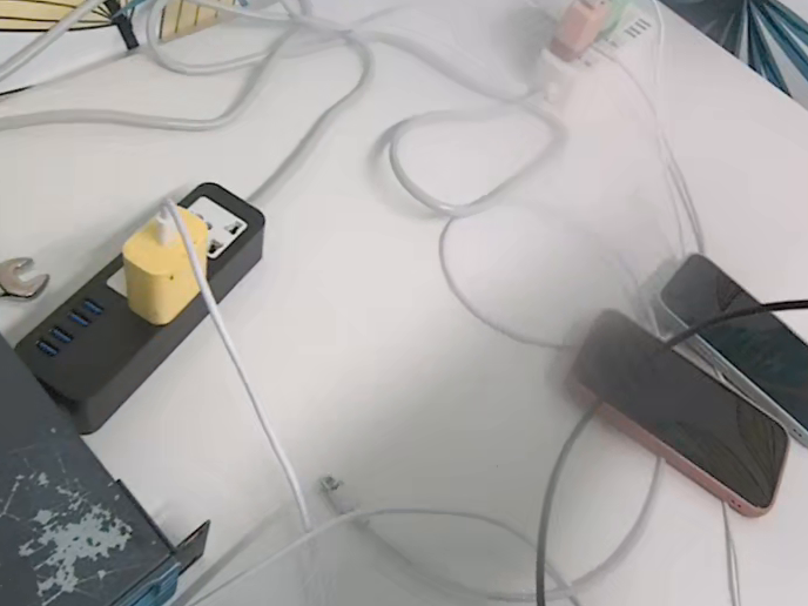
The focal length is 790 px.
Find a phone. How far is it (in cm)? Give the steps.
Location: (680, 412)
Opposite edges: (583, 344), (778, 482)
Span in the image = sqrt((778 - 583)^2 + (482 - 344)^2) = 239 px
Physical span ≈ 14.7 cm
Distance from the camera = focal length * physical span / span in the image = 790 * 14.7 / 239 = 48.6 cm
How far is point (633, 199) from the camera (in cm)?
64.9
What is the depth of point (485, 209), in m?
0.594
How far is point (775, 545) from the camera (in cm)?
48.8
